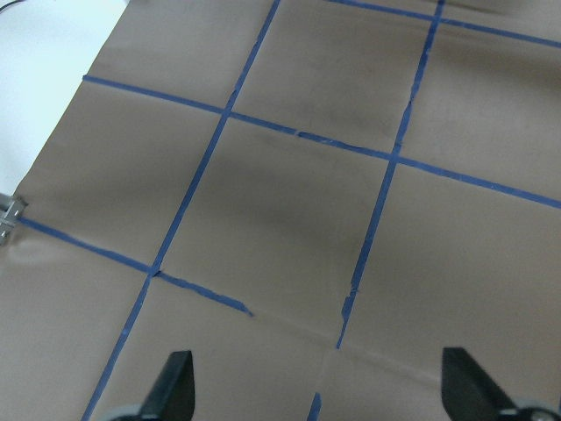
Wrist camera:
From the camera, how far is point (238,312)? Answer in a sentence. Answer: The z-distance from the camera to point (238,312) is 47.8 cm.
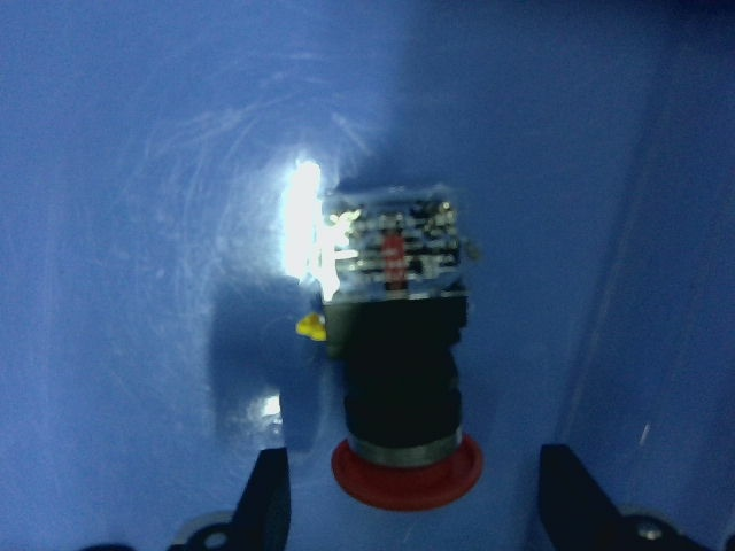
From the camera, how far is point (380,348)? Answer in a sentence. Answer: The z-distance from the camera to point (380,348) is 14.0 cm.
